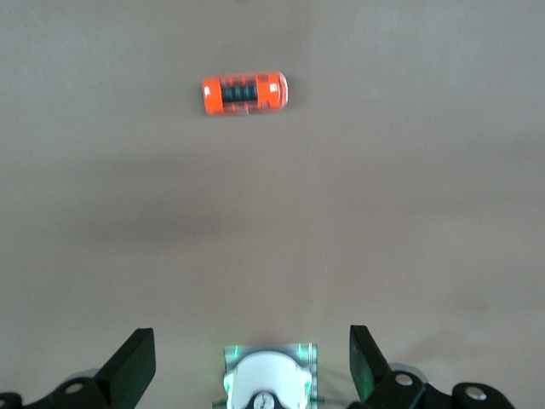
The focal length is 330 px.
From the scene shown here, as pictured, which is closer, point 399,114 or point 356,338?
point 356,338

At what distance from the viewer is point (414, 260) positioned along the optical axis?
60.8 centimetres

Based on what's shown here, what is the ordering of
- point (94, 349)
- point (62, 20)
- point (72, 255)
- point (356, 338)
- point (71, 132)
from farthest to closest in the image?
point (94, 349) → point (72, 255) → point (71, 132) → point (62, 20) → point (356, 338)

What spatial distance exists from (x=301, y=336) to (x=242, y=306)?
14.1 centimetres

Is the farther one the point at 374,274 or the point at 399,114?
the point at 374,274

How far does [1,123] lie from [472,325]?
3.011ft

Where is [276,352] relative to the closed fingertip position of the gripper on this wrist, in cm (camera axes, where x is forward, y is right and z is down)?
(52.7, 1.3, 24.0)

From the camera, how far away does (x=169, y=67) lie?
1.595ft

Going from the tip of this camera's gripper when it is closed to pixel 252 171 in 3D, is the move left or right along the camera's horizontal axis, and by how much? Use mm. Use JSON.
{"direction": "left", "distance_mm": 27}

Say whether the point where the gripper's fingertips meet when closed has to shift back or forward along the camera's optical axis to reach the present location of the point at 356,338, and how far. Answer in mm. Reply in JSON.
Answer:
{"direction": "back", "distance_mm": 28}

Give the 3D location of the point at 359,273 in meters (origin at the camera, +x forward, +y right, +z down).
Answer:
(0.619, 0.159, 0.123)

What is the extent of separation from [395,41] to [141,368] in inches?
20.08

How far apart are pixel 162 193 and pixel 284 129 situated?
23.2 centimetres

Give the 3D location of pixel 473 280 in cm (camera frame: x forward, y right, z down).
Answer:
(62.5, 37.7, 13.8)

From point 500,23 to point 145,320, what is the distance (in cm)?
77.8

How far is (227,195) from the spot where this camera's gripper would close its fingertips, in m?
0.411

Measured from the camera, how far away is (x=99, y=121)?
1.678 feet

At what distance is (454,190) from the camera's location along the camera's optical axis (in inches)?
21.93

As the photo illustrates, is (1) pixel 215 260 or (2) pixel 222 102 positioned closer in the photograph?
(2) pixel 222 102

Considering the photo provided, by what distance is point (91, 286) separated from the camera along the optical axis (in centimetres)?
62.1

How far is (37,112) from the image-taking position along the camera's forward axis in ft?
1.654

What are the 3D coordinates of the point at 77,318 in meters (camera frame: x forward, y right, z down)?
(0.650, -0.393, 0.218)

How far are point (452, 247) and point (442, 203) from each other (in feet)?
0.306

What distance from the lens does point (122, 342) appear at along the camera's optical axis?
671mm

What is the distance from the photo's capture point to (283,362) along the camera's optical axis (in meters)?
0.681

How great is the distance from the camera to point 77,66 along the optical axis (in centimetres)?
48.2

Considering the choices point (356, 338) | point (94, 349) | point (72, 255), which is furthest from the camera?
point (94, 349)
